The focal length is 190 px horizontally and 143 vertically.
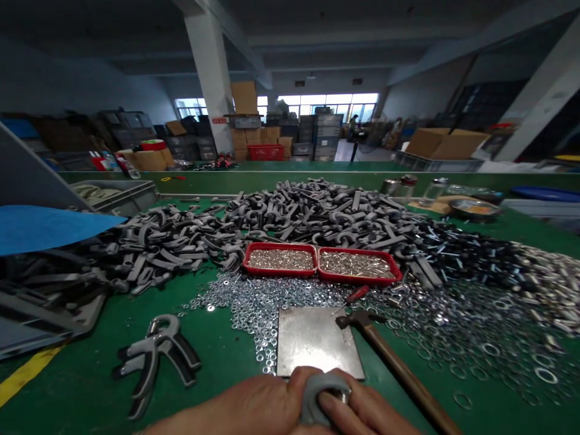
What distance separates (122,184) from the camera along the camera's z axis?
3.279 feet

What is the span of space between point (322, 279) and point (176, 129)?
5230mm

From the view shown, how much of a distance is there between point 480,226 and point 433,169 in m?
1.050

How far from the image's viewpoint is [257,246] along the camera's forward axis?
561 mm

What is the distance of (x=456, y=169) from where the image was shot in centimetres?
165.7

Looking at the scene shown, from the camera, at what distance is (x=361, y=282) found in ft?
1.580

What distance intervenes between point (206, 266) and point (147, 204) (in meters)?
0.731

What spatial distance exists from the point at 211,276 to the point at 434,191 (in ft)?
3.604

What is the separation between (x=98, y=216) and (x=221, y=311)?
483 millimetres

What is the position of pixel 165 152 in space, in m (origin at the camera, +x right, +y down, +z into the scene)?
(-1.136, -0.784, 1.682)

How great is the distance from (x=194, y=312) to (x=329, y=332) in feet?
1.016

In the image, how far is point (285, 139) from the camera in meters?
4.155

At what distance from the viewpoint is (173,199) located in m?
1.002

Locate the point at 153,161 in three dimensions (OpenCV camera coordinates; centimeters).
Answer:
(-116.9, -63.8, 156.7)

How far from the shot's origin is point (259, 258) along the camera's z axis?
1.785ft

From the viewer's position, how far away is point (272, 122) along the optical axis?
23.692 feet

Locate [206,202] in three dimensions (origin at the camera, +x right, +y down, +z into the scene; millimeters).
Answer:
(-458, -107, 1001)

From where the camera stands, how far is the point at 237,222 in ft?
2.433
